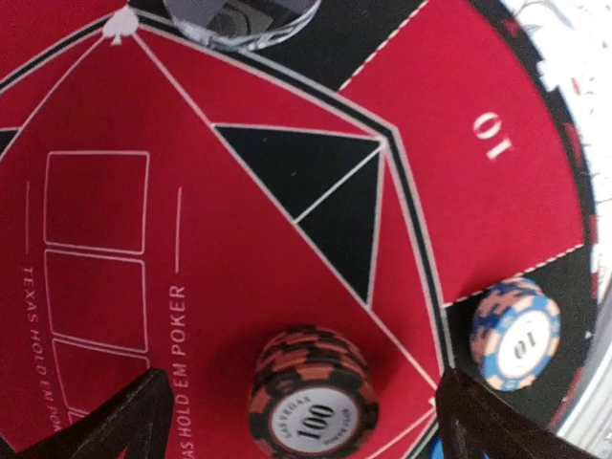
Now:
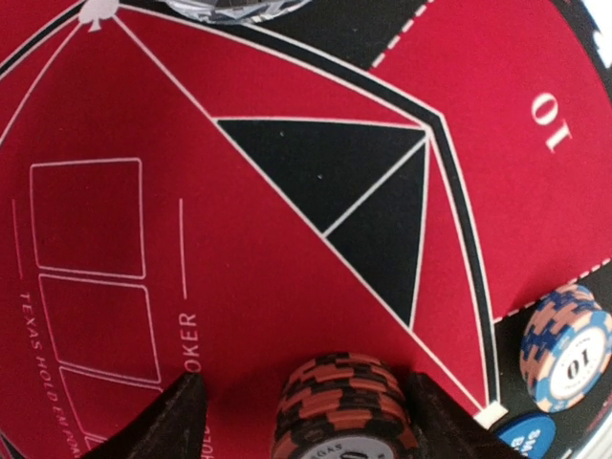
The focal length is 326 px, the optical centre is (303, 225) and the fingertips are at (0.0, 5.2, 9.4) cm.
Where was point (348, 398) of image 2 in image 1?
[313, 354]
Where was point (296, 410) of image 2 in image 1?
[270, 367]
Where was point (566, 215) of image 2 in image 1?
[508, 216]
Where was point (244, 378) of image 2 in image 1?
[223, 346]
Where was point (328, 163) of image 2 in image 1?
[301, 164]
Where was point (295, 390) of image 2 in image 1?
[269, 353]
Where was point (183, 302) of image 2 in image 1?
[174, 276]
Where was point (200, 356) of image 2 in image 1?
[185, 325]
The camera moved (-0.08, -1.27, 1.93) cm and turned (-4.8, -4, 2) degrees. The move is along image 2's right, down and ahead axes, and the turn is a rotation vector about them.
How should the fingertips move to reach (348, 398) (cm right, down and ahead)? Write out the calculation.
Match in image 1: (313, 354)
Lens distortion: too large to triangulate
Depth by eye ~ 7.5 cm
Right of the camera ~ 1.1 cm
Down from the camera ~ 4.4 cm
Offset = (right, down, depth) - fingertips = (1.1, 4.4, 7.5) - (0.0, 5.2, 9.4) = (1.1, -0.8, -1.9) cm
Between the fingers? maybe
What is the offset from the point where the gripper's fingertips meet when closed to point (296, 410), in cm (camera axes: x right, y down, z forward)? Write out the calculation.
Match in image 1: (270, 367)
Lens distortion: too large to triangulate
Depth by eye ~ 7.6 cm
Right of the camera ~ -0.2 cm
Down from the camera ~ 4.8 cm
Offset = (right, down, depth) - fingertips = (-0.2, 4.8, 7.6) - (0.0, 5.2, 9.4) = (-0.2, -0.4, -1.8) cm
Between the fingers? maybe
